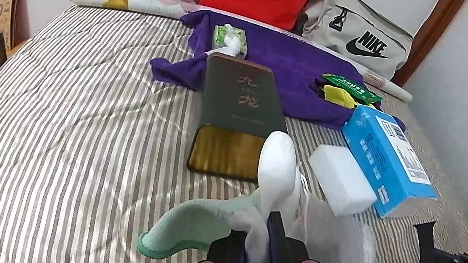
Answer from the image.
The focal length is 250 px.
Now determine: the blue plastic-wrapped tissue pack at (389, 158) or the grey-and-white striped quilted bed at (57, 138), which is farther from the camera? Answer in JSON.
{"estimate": "blue plastic-wrapped tissue pack"}
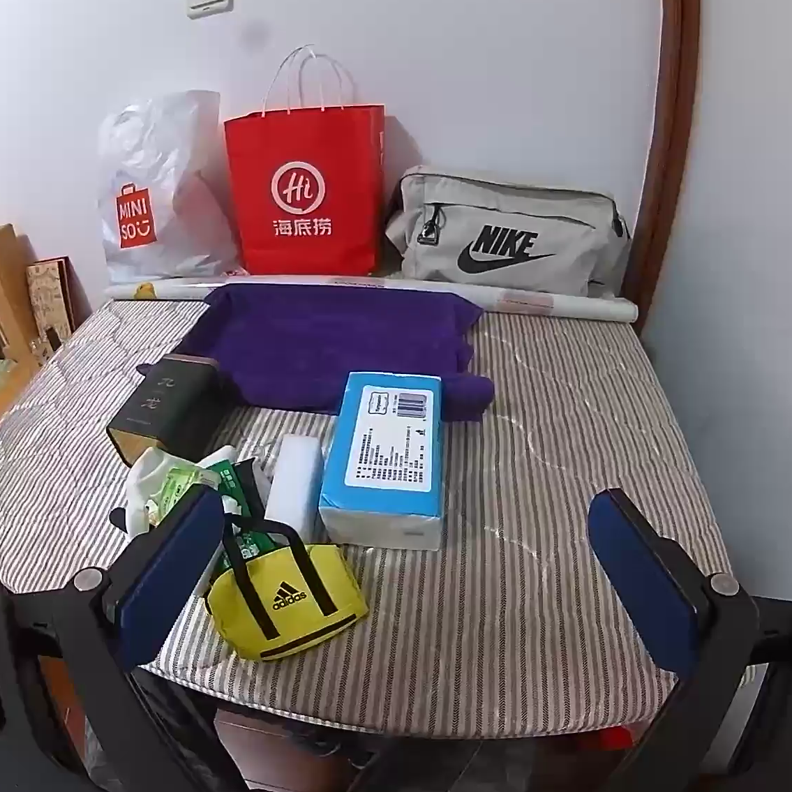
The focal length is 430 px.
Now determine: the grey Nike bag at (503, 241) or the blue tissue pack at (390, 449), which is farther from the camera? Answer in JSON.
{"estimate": "grey Nike bag"}
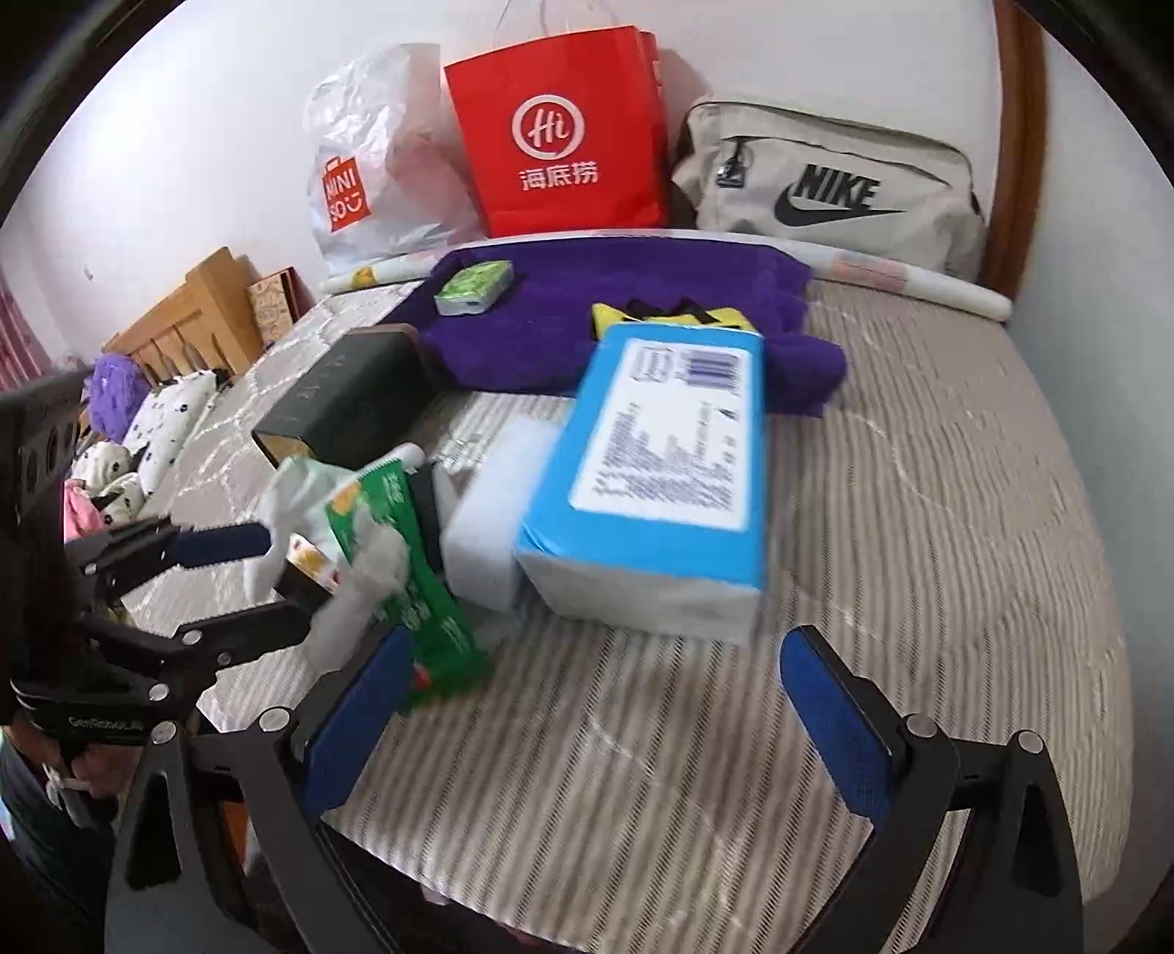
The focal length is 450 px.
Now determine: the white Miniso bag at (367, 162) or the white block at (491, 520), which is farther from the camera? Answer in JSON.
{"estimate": "white Miniso bag"}
